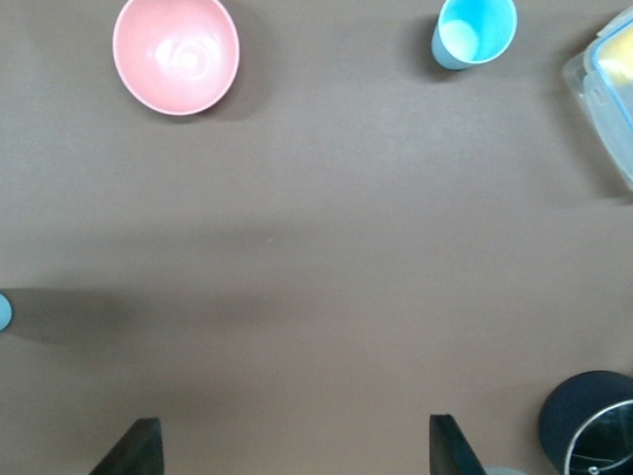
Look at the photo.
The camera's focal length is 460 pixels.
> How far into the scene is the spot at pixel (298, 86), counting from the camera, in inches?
21.4 in
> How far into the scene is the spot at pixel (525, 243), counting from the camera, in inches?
22.2 in
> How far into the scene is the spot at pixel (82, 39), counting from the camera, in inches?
21.4 in
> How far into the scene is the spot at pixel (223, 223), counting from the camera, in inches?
22.6 in
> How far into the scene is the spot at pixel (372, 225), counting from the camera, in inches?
22.3 in
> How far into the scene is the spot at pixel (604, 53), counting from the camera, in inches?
18.5 in
